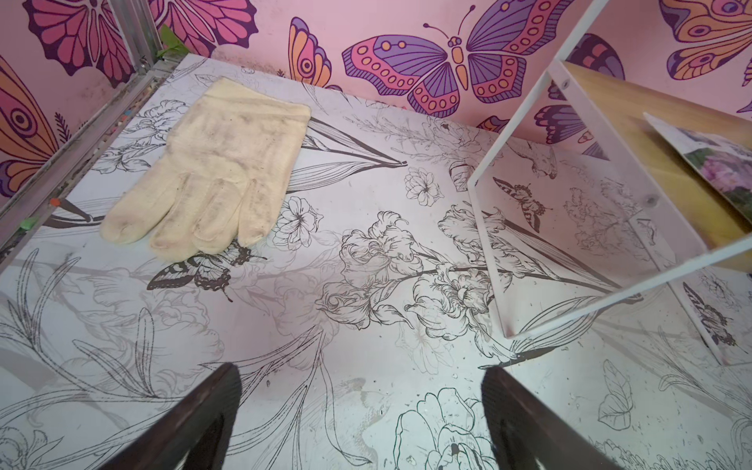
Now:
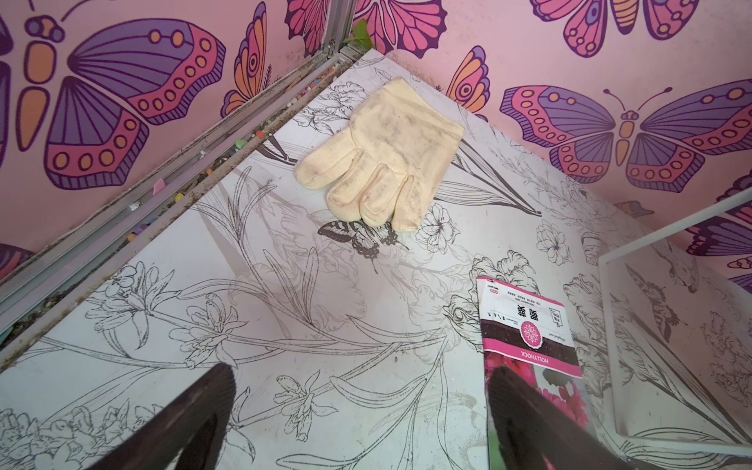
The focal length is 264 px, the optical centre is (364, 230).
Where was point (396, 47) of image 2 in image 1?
[218, 44]
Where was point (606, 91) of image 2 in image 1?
[426, 25]
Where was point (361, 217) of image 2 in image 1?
[198, 250]
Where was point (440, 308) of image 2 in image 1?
[312, 305]
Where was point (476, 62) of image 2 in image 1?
[302, 35]
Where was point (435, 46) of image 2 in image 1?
[255, 30]
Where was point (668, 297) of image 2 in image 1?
[533, 191]
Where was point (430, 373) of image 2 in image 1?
[310, 377]
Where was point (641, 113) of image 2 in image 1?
[462, 36]
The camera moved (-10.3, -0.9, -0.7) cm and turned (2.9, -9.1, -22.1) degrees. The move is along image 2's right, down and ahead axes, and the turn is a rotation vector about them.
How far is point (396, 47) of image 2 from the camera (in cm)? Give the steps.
Match in image 1: (218, 44)
Lens distortion: small, but non-square pixels can throw off triangulation
Estimated depth ~ 45.3 cm
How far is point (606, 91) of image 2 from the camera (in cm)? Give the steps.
Match in image 1: (426, 25)
Lens distortion: small, but non-square pixels can throw off triangulation
Estimated depth ~ 37.7 cm
